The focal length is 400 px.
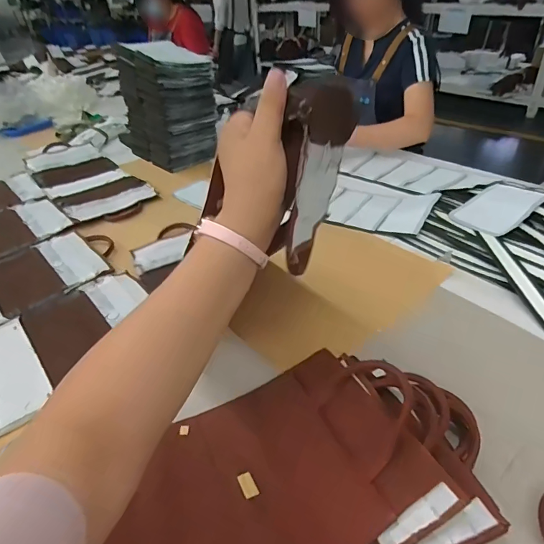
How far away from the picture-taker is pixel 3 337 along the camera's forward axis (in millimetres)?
719

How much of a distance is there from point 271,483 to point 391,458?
0.14m

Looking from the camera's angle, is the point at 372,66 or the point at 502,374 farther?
the point at 372,66

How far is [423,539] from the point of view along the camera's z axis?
400 mm

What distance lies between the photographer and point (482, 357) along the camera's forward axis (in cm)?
63.3

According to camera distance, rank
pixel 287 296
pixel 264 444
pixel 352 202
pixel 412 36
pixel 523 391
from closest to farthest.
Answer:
pixel 264 444 < pixel 523 391 < pixel 287 296 < pixel 352 202 < pixel 412 36

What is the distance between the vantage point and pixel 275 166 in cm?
31.3

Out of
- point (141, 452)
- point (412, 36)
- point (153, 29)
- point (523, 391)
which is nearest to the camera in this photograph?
point (141, 452)

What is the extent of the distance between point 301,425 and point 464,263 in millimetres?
485

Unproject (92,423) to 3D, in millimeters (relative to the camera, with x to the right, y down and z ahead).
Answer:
(-125, 106, 283)

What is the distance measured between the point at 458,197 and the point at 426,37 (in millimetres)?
601

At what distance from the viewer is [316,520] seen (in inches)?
16.58

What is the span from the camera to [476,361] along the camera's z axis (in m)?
0.63

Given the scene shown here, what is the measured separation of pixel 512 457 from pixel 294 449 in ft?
0.90

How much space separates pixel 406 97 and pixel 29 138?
160.4 cm

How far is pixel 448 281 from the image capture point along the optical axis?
0.77 metres

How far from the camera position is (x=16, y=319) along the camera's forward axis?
750 mm

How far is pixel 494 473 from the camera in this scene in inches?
19.28

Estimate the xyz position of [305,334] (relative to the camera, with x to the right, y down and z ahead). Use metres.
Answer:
(0.064, 0.118, 0.769)

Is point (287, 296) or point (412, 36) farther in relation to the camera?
point (412, 36)

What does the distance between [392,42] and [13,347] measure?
1309mm

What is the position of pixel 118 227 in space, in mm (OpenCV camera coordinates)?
(-379, -111, 1000)
